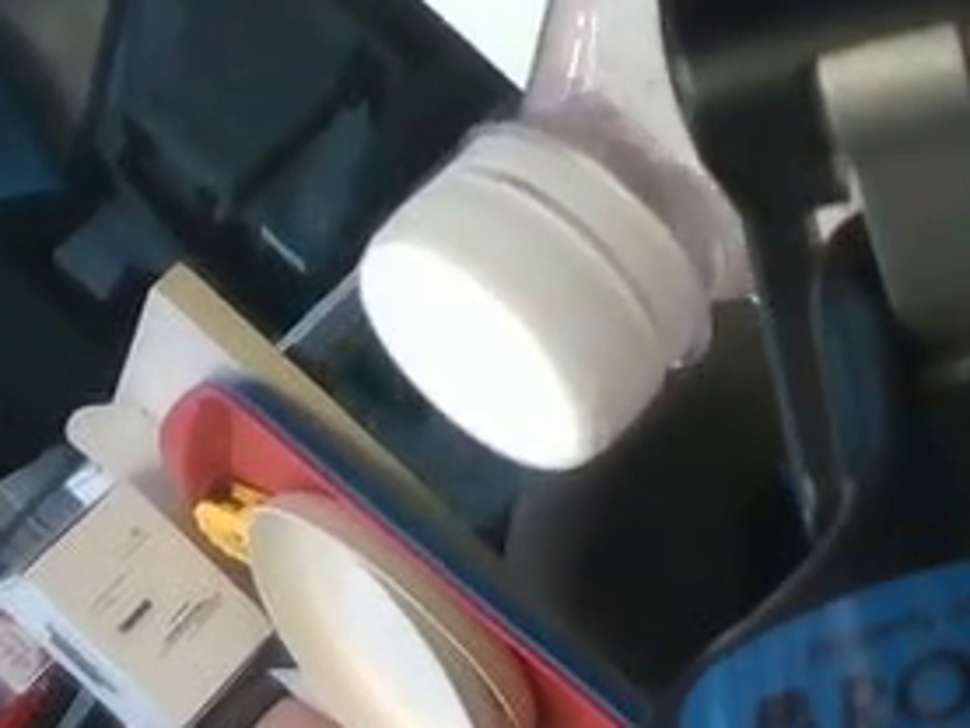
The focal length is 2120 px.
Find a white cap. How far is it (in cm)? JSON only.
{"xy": [534, 295], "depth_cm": 20.6}
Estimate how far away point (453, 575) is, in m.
1.202
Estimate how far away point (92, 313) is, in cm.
266.4
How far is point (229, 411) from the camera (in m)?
1.270
